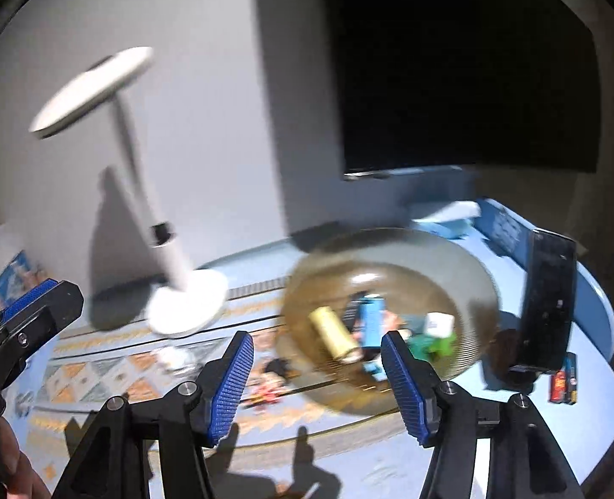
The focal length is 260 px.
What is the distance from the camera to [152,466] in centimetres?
18.9

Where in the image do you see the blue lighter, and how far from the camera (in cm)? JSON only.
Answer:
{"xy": [371, 320], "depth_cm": 30.5}

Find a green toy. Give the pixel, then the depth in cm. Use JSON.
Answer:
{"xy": [433, 345], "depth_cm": 25.0}

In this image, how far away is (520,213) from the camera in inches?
23.78

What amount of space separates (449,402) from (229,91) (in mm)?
445

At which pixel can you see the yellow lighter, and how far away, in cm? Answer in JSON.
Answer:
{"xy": [333, 333], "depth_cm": 29.5}

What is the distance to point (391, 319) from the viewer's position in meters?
0.31

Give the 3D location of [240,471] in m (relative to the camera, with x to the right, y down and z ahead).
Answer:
(-0.072, 0.228, 0.193)

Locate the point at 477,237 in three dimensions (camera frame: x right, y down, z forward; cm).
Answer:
(36.1, -3.2, 47.5)

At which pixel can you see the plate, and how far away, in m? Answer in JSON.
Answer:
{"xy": [461, 265], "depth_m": 0.330}

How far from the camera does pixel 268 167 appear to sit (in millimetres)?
431

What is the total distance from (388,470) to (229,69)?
1.821 ft

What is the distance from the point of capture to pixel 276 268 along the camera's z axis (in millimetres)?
473

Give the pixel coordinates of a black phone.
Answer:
(546, 298)

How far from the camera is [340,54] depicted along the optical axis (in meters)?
0.26

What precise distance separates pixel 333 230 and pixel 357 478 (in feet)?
1.39

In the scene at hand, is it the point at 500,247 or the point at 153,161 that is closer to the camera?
the point at 153,161

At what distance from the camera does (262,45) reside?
317 mm

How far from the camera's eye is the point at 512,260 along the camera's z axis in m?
0.40

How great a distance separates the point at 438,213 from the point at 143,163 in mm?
509

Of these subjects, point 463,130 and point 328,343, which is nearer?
point 328,343

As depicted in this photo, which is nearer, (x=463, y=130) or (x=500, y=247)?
(x=463, y=130)

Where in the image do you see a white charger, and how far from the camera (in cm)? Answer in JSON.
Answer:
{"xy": [438, 325], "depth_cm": 25.3}
